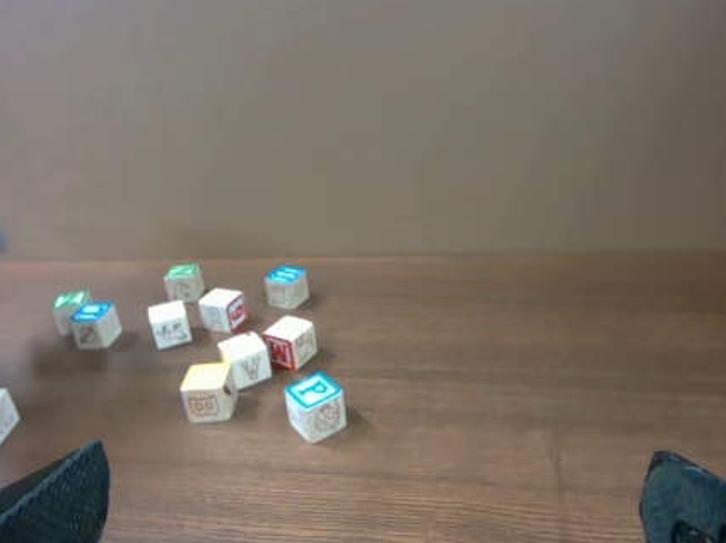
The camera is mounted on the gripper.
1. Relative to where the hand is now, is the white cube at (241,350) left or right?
left
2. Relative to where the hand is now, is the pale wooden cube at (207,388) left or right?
left
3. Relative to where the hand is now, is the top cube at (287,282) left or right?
left
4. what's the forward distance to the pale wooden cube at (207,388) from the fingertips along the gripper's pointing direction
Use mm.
245
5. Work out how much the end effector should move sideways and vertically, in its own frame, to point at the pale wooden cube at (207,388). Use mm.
119 to the left and 161 down
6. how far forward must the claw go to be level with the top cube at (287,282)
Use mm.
405
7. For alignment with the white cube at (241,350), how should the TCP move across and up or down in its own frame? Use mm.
105 to the left and 158 down
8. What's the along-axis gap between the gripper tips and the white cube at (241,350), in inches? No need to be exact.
11
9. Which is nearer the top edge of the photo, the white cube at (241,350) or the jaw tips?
the white cube at (241,350)
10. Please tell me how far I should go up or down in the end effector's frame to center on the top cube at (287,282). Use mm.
154 down
